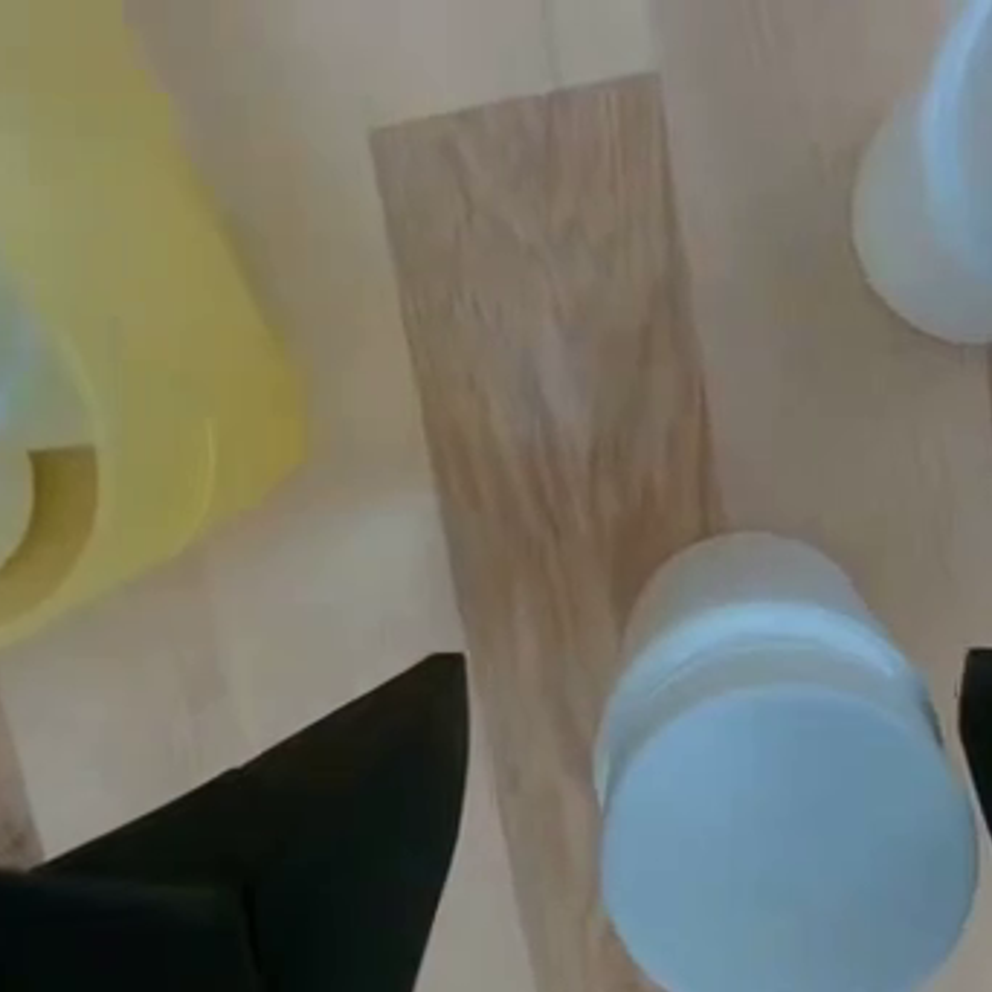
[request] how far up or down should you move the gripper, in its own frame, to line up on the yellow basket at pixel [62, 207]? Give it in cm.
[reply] 5.4cm up.
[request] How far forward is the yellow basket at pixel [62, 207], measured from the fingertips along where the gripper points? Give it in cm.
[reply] 0.9cm forward.
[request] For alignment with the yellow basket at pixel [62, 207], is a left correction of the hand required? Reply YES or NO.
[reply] YES
